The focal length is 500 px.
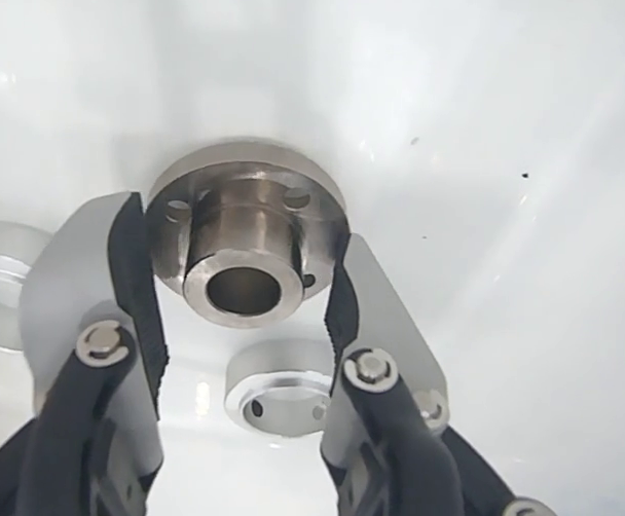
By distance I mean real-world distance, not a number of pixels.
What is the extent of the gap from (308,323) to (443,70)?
90 millimetres

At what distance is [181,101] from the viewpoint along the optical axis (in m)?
0.111

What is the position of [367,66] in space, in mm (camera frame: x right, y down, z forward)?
(12, -42, 110)

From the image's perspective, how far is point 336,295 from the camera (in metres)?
0.120

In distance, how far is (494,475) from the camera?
8.6cm

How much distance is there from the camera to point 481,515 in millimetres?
79

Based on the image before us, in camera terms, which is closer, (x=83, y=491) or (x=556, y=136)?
(x=83, y=491)

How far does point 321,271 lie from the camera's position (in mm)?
137

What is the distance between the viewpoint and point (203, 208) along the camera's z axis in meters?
0.122

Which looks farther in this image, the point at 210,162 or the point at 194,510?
the point at 194,510

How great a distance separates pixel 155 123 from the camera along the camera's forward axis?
0.377 feet

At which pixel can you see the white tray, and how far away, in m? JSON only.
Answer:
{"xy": [521, 7], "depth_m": 0.104}

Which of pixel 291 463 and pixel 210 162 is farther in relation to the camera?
pixel 291 463

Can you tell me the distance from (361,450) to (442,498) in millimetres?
15

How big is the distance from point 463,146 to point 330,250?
1.62 inches

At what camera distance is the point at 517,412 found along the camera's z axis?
0.703ft

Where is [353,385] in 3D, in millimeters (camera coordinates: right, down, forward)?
(7, 22, 87)

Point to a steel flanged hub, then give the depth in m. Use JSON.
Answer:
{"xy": [244, 255], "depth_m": 0.118}
